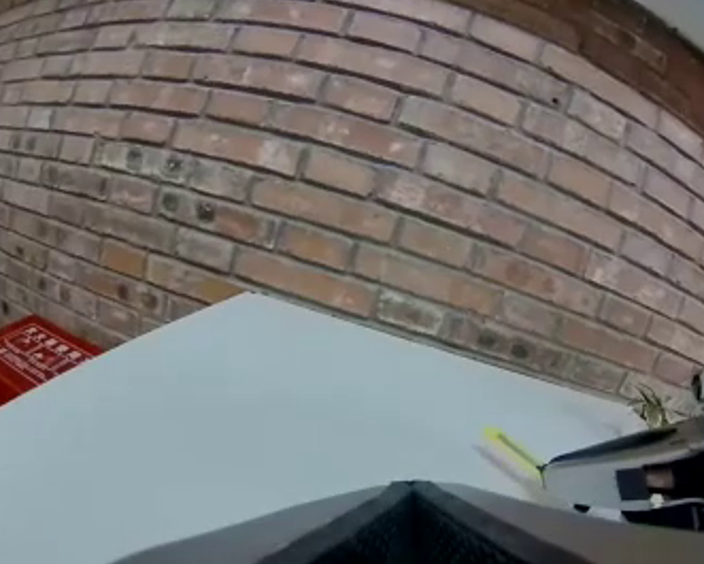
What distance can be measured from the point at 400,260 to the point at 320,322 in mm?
152

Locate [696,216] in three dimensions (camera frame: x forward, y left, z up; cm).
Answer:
(38.2, -61.1, 14.1)

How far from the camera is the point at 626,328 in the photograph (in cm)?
43.4

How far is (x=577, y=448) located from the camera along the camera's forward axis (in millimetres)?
280

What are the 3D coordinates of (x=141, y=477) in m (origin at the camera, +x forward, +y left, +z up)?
(0.148, 0.122, -0.105)

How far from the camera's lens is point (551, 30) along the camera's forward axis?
38.9 centimetres

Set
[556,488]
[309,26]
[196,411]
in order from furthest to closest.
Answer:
1. [309,26]
2. [196,411]
3. [556,488]

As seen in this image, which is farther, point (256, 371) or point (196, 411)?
point (256, 371)

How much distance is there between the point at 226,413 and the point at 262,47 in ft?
1.753

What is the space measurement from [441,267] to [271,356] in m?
0.280

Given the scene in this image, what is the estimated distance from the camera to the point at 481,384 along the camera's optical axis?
0.400 metres

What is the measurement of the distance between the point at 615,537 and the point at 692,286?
0.667 meters

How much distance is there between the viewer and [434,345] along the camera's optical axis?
19.36 inches

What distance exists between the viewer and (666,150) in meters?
0.380

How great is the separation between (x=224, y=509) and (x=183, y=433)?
0.221 feet

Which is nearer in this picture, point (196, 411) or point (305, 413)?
point (196, 411)

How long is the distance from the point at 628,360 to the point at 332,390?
0.537m

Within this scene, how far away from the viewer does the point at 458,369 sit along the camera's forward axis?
1.421 feet

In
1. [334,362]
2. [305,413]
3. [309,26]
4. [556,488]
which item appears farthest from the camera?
[309,26]

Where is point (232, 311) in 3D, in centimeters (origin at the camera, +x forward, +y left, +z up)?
(42.2, 15.9, -3.8)

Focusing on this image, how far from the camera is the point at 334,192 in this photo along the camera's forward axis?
0.483m

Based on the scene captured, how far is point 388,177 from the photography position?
1.532 ft

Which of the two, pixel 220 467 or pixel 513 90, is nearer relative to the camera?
pixel 220 467
